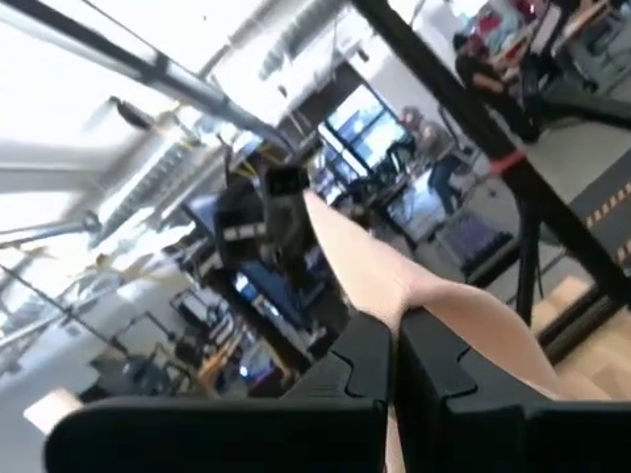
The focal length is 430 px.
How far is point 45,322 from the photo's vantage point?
5096mm

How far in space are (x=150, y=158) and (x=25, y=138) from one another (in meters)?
1.344

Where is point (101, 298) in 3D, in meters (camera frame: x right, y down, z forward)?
(-2.509, 0.739, 5.230)

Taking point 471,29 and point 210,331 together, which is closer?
point 471,29

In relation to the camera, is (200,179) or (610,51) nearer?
(610,51)

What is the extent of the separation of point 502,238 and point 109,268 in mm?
5256

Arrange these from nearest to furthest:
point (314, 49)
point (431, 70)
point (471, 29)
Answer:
point (431, 70) → point (471, 29) → point (314, 49)

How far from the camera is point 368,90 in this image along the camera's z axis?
16.410 ft

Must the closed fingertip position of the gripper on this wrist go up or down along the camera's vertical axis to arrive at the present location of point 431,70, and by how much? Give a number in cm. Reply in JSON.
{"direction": "up", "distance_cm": 27.7}

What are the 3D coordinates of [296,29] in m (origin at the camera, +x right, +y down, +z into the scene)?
(-0.206, -2.352, 4.872)

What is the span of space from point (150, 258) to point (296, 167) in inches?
208.15

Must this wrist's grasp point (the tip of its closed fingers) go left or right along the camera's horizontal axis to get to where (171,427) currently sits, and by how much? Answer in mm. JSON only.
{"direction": "left", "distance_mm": 31}

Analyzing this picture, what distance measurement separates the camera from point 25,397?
4.666m

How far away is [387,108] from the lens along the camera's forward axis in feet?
16.156

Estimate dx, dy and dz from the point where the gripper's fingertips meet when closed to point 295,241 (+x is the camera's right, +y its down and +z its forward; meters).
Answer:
(-0.041, -0.015, 0.378)

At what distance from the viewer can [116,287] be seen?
529.7 centimetres

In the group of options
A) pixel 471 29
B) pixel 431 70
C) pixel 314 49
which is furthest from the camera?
pixel 314 49

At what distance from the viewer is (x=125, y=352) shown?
5.084m

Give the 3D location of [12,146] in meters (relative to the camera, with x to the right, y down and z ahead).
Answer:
(-2.773, -0.828, 4.140)

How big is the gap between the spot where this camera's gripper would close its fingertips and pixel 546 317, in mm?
803

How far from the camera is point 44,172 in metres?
4.749

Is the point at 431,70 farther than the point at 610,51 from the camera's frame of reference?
No

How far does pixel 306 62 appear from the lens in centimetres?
498.3

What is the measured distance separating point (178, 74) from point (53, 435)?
4626mm

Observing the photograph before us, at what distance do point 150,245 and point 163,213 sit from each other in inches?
16.71

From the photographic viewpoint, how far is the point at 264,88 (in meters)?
5.084

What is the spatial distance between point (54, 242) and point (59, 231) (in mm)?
132
